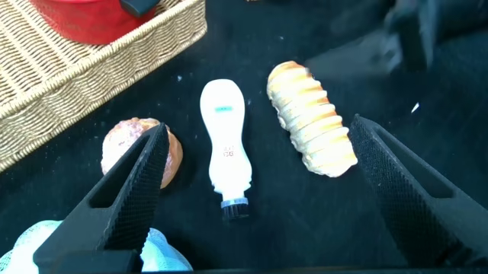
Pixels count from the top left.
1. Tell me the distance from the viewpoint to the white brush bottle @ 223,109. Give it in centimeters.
26.0 cm
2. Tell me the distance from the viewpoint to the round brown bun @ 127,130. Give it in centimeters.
22.0 cm
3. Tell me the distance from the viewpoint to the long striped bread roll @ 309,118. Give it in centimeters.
26.8 cm
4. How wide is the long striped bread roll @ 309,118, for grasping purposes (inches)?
2.2 in
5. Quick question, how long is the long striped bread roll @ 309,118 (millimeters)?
144 mm
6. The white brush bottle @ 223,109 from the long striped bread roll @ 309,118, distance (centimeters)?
9.4 cm
